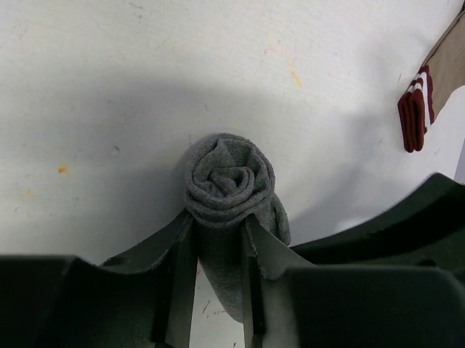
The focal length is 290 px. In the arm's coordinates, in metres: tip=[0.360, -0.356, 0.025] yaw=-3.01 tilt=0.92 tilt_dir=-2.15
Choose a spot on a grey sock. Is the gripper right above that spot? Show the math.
Grey sock: pixel (229, 175)
Spot straight below the gripper: (205, 202)
Error right in the image ~ -0.001 m
Error up in the image ~ 0.020 m
Image right, in the arm's axes = (cos(yaw), sin(yaw)) = (cos(-3.01), sin(-3.01)) = (-0.991, -0.131)
Image up, in the arm's axes = (-sin(yaw), cos(yaw)) = (0.131, -0.991)
Move = error right * image right + error up * image up = -0.001 * (-0.991, -0.131) + 0.020 * (0.131, -0.991) = (0.004, -0.020) m
New position = tip + move = (0.360, -0.356) + (0.004, -0.020) = (0.364, -0.376) m
Distance to move = sqrt(0.004**2 + (-0.020)**2) = 0.02040 m
Lined up (within 0.02 m)? 0.02040 >= 0.02, so no
